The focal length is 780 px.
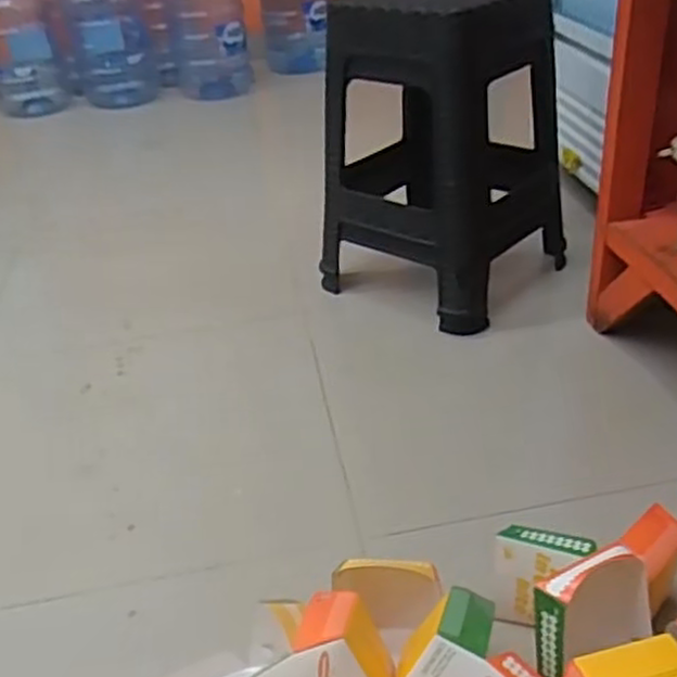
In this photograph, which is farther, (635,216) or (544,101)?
(544,101)

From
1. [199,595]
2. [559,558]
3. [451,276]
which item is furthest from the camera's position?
[451,276]

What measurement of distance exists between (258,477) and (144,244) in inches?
33.93

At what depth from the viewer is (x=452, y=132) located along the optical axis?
127.0 cm

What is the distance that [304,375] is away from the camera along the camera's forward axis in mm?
1201

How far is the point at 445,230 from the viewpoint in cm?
133.4

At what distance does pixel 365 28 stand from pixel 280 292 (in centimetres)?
51.7

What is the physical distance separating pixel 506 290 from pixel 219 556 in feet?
2.935

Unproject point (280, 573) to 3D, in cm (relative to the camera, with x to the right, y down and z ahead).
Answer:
(-7.3, 29.6, 96.3)

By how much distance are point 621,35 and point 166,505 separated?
0.924 m

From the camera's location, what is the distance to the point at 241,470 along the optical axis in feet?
3.529

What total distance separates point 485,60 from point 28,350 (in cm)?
93.8

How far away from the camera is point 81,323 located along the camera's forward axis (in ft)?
4.954

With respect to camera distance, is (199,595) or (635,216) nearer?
(199,595)

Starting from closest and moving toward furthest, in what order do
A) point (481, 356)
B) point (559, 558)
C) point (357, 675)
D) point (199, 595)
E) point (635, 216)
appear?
point (357, 675) < point (559, 558) < point (199, 595) < point (635, 216) < point (481, 356)

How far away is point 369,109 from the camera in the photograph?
1.596 metres

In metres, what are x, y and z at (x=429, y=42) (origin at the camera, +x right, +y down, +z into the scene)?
(0.139, -0.447, 1.239)

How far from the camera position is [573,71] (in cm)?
187.2

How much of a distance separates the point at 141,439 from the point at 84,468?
9.1 cm

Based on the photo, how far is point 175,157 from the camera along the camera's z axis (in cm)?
267.8

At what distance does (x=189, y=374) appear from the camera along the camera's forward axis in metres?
1.267

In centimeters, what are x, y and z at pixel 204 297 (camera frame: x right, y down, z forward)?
(-26.4, -7.8, 157.5)

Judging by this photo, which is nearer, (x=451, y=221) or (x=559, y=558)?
(x=559, y=558)
